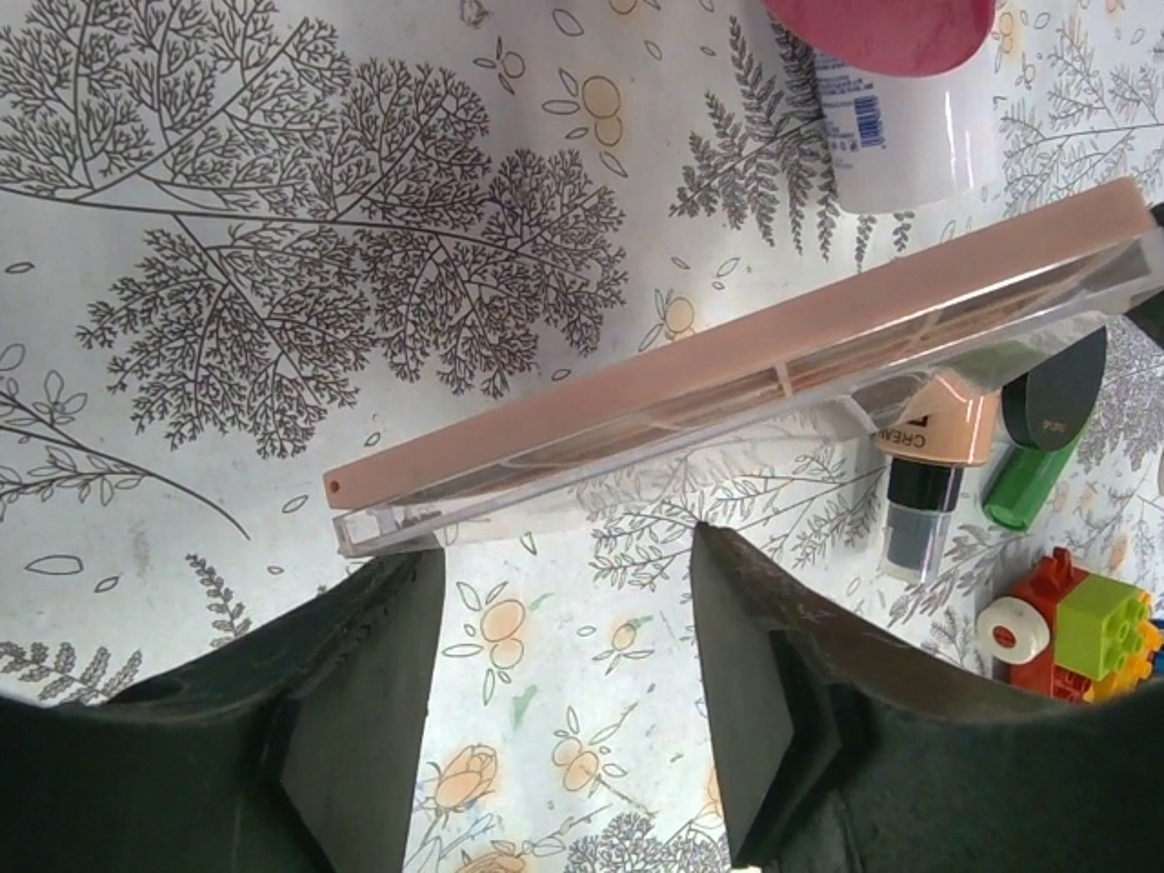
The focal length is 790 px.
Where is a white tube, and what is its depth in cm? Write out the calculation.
Location: (910, 126)
Opposite edges: (825, 134), (994, 118)
Apparent size = √((994 − 825)² + (134 − 118)²) = 170 px
True size ≈ 4.3 cm
Distance from the camera = focal length × true size / apparent size = 790 × 4.3 / 170 = 20.0 cm
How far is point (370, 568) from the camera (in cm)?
11.2
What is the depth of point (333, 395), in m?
0.167
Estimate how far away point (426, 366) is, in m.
0.177
